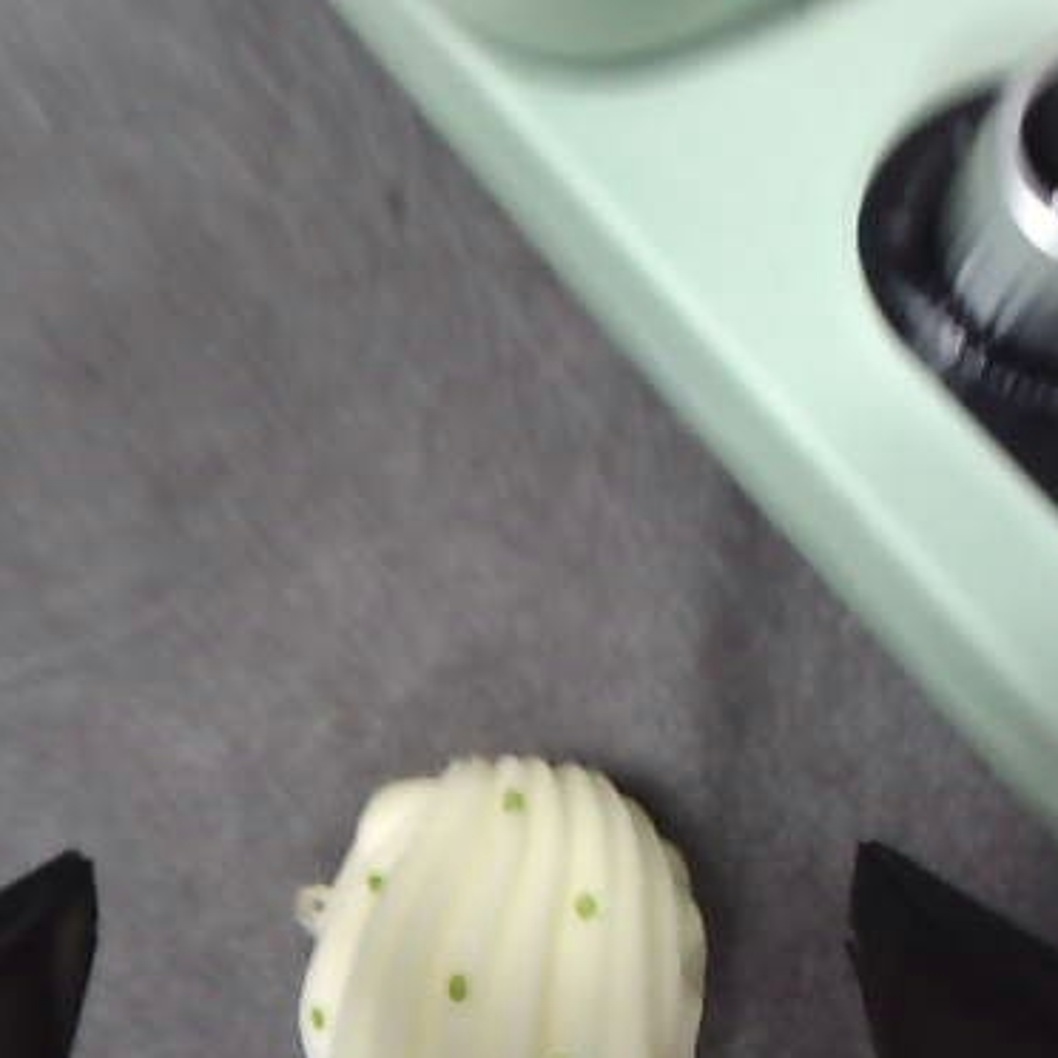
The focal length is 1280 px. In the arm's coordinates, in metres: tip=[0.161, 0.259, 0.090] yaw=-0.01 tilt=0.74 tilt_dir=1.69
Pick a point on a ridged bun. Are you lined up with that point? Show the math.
Ridged bun: at (507, 976)
Going straight down, the gripper lands at: (514, 934)
Offset right in the image ≈ -0.001 m
Offset up in the image ≈ -0.005 m
Image right, in the arm's axes = (cos(yaw), sin(yaw)) = (cos(-0.01), sin(-0.01)) = (1.000, -0.010)
Image up, in the arm's axes = (-sin(yaw), cos(yaw)) = (0.010, 1.000)
Move = offset right × image right + offset up × image up = -0.001 × (1.000, -0.010) + (-0.005) × (0.010, 1.000) = (-0.001, -0.005) m
New position = tip + move = (0.161, 0.259) + (-0.001, -0.005) = (0.160, 0.254) m
Length of the move = √((-0.001)² + (-0.005)²) = 0.005 m
Lined up (within 0.02 m)? 0.005 < 0.02, so yes
